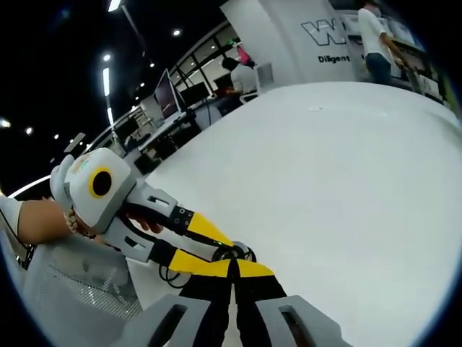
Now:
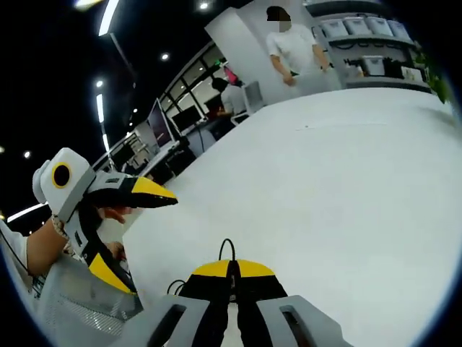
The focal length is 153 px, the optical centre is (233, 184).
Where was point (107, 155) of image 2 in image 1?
[111, 129]
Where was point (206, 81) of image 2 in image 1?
[217, 59]
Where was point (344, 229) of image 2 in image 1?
[360, 213]
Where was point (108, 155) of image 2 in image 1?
[112, 129]
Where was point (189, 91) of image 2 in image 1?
[199, 68]
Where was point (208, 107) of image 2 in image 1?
[217, 84]
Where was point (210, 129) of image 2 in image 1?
[218, 106]
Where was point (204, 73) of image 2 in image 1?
[216, 51]
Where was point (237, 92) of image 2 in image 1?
[248, 73]
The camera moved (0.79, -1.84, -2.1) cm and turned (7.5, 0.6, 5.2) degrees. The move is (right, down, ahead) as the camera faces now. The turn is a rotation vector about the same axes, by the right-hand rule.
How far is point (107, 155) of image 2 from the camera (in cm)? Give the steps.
In image 1: (111, 129)
Lens distortion: too large to triangulate
Depth by eye ≈ 404.0 cm
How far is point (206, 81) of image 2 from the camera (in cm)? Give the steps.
In image 1: (217, 59)
Lens distortion: too large to triangulate
Depth by eye ≈ 326.5 cm
